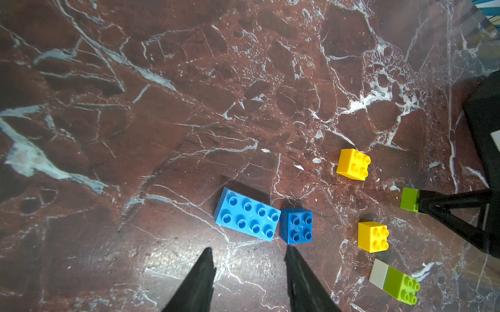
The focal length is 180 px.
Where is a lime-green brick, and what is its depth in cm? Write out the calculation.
Position in the image: (400, 286)
Endpoints: (395, 298), (407, 275)
Size in pixels = sqrt((407 - 395)^2 + (298 - 275)^2) = 26 px
Physical size: about 3.2 cm
Depth = focal length * physical size / size in pixels = 180 * 3.2 / 26 = 22.2 cm
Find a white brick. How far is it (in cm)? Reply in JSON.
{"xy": [378, 273], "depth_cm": 25.0}
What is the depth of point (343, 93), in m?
0.244
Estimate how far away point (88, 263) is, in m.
0.147
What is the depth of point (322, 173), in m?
0.230
